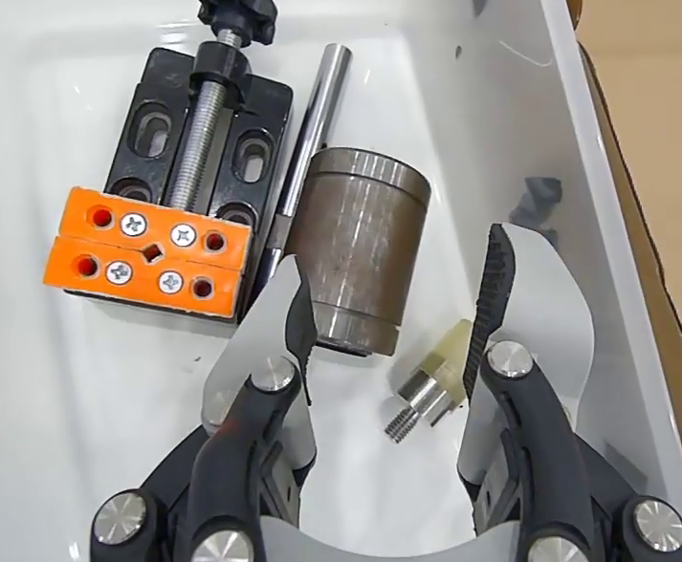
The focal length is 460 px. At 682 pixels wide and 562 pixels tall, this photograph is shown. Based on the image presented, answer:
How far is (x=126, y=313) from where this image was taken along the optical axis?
19.9 centimetres

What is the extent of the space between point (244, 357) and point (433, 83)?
0.174m

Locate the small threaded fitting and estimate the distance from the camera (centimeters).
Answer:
(428, 394), 19.3 centimeters

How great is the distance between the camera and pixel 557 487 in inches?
2.64

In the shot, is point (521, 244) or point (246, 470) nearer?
point (246, 470)

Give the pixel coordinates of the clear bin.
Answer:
(588,144)

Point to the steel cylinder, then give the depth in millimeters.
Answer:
(362,242), 168 millimeters

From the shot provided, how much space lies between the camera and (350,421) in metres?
0.205

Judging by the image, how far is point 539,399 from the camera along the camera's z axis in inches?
3.13

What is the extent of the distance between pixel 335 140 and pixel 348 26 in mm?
60

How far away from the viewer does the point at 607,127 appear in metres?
0.137

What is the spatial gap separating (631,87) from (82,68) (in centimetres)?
24.4

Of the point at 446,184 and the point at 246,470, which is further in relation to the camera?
the point at 446,184

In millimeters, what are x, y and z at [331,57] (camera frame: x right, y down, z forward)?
(-9, -102, 215)

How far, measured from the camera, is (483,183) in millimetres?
201

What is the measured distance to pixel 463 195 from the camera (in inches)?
8.48

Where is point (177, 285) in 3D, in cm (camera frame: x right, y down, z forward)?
(-5.4, 0.2, 15.7)

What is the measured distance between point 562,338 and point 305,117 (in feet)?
0.528

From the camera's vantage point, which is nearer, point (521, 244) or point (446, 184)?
point (521, 244)

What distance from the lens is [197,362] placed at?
200 mm
